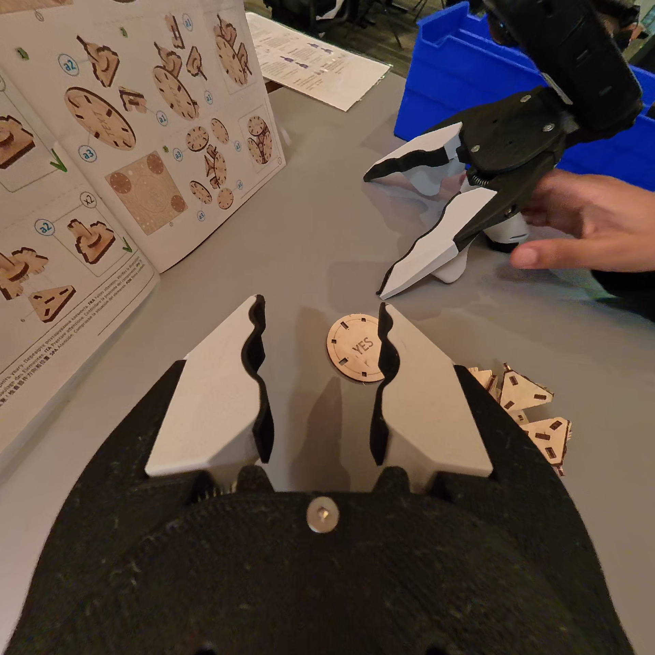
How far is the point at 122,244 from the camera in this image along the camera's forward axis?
0.541 feet

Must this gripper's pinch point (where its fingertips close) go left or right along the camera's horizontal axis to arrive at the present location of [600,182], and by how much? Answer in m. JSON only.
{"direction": "right", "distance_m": 0.194}

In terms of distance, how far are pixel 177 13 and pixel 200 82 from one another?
0.032m

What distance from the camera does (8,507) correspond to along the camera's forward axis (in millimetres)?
123

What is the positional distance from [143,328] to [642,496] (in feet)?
1.109

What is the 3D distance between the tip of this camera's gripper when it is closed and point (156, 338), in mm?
112

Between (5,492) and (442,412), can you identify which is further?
(5,492)

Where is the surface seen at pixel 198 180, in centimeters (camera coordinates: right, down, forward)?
(-9.5, -10.8, 20.2)

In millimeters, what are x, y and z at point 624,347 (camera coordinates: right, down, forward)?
(262, 18, 242)

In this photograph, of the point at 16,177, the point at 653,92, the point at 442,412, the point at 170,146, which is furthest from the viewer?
the point at 653,92

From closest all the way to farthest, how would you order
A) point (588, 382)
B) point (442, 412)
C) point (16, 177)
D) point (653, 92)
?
point (442, 412) → point (16, 177) → point (588, 382) → point (653, 92)

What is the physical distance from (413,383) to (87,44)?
21.5 cm

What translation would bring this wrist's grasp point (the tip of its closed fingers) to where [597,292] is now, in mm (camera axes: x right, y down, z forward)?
(270, -21, 122)

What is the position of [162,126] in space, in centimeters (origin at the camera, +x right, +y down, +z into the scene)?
(-10.3, -12.6, 17.2)

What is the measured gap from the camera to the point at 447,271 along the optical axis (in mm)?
225

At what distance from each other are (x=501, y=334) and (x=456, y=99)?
26.8cm

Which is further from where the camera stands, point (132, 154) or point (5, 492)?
point (132, 154)

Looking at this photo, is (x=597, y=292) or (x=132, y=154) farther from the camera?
(x=597, y=292)

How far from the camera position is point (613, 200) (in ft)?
0.631

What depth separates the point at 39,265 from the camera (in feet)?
0.426

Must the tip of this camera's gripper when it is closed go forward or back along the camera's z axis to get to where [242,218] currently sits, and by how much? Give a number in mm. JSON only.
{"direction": "forward", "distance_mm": 88}

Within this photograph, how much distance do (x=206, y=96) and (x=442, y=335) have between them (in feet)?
0.803

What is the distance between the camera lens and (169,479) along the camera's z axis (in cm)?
6.0

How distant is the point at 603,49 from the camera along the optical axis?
139 mm

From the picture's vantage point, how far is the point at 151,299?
186mm

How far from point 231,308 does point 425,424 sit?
159 mm

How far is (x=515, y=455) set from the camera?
0.064 meters
